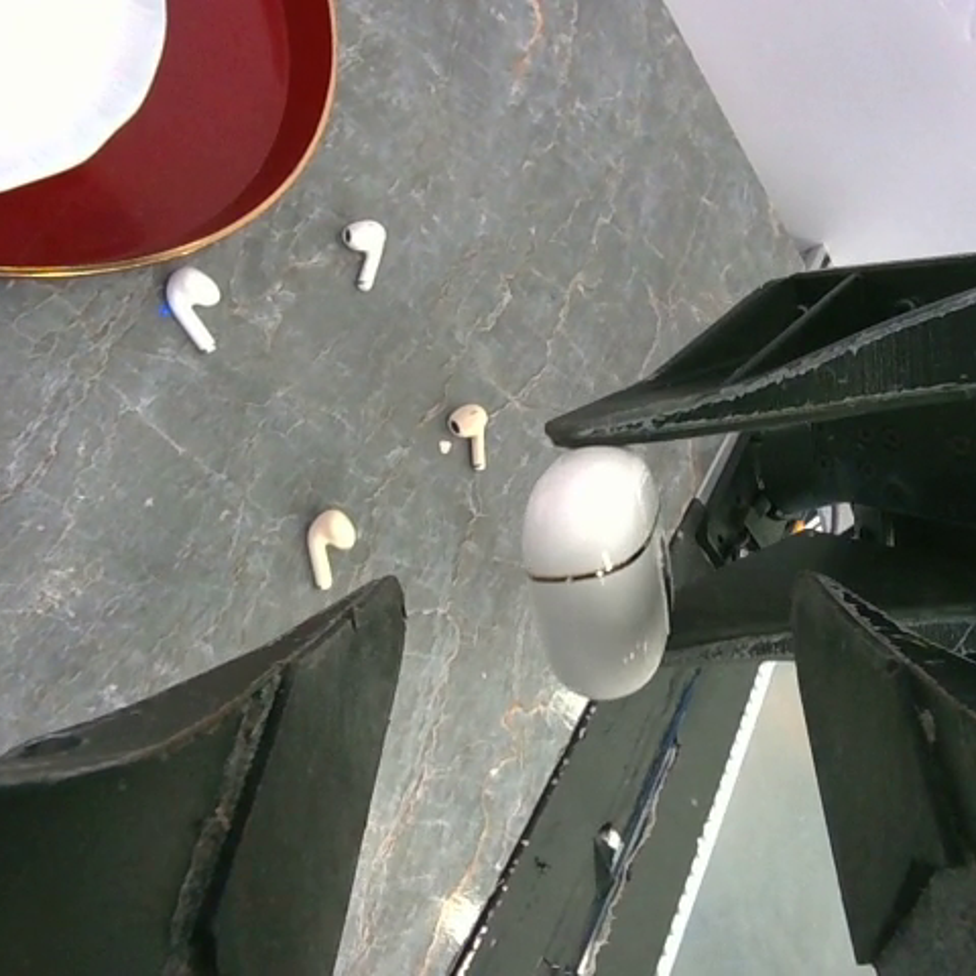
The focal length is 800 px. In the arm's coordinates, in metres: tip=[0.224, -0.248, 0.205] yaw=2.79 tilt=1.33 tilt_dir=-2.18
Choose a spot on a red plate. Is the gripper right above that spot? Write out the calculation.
Red plate: pixel (224, 131)
Spot straight below the gripper: (596, 590)
Gap right in the image ≈ -0.031 m
Gap up in the image ≈ 0.216 m
Image right, in the arm's axes = (cos(yaw), sin(yaw)) = (cos(2.79), sin(2.79)) = (-0.939, 0.344)
Image up, in the arm's axes = (-sin(yaw), cos(yaw)) = (-0.344, -0.939)
Move = gap right × image right + gap up × image up = -0.031 × (-0.939, 0.344) + 0.216 × (-0.344, -0.939) = (-0.045, -0.213) m
New position = tip + move = (0.224, -0.248) + (-0.045, -0.213) = (0.179, -0.461) m
Length of the move = √((-0.045)² + (-0.213)²) = 0.218 m
Lined up (within 0.02 m)? 0.218 ≥ 0.02, so no
